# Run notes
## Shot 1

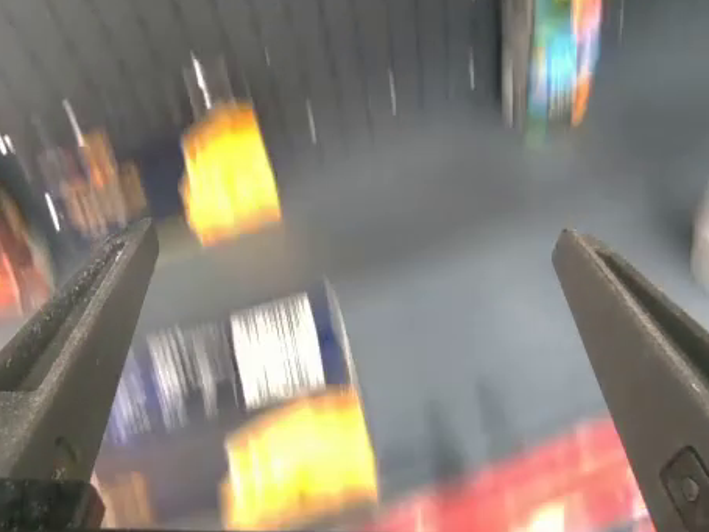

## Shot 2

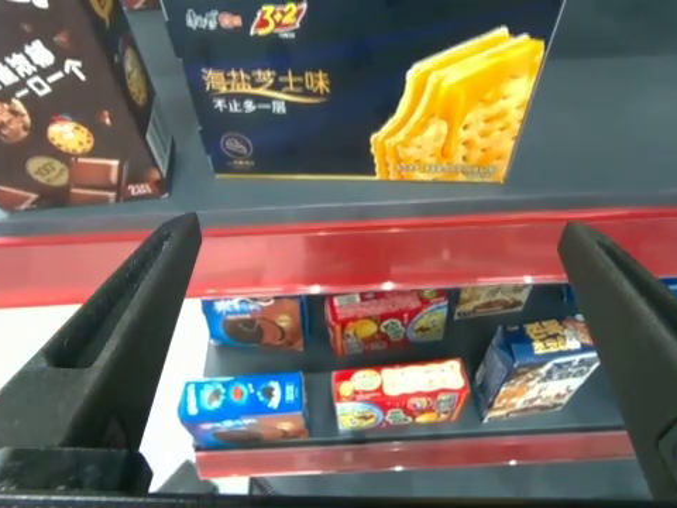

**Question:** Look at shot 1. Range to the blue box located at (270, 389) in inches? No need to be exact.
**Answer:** 7 inches.

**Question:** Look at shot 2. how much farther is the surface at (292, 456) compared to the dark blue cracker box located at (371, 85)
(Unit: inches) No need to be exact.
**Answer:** 14 inches.

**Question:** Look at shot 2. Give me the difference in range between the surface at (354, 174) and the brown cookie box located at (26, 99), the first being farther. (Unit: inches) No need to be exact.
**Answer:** 2 inches.

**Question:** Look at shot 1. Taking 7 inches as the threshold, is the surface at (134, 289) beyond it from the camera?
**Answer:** No.

